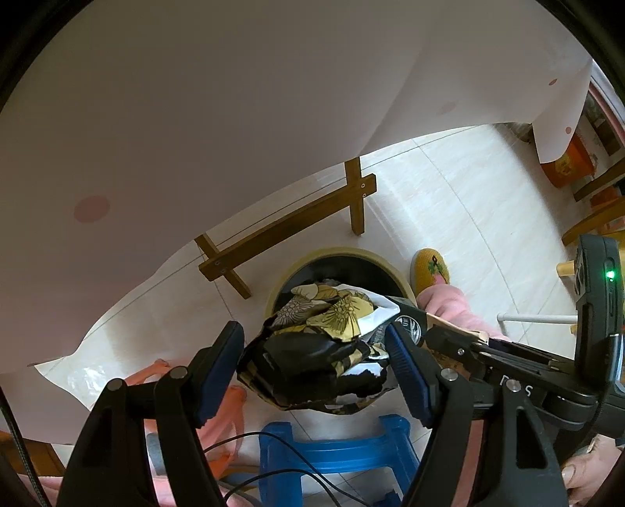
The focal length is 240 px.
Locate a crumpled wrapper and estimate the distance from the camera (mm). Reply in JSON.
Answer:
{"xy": [313, 359], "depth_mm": 88}

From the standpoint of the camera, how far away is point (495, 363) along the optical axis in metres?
0.079

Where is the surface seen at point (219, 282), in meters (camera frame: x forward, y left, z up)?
(0.579, 0.235, -0.049)

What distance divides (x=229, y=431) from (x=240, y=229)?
1.646 feet

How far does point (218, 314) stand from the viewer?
56.1cm

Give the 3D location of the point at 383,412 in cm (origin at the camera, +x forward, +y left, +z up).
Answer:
(51.8, -18.5, -38.6)

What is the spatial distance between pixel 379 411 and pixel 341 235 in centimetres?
47.4

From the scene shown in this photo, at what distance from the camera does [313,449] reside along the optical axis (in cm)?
38.0

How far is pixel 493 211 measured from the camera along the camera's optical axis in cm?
65.6

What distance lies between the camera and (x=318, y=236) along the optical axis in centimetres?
61.1

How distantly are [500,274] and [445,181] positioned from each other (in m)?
0.358

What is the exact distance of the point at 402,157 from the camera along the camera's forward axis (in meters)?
0.676

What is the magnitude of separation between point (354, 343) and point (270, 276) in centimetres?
50.8

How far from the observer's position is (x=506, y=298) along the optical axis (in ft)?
1.946

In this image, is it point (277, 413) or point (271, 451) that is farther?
point (277, 413)

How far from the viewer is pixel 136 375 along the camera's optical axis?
0.371 metres

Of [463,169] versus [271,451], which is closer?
[271,451]

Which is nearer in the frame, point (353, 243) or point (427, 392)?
point (427, 392)
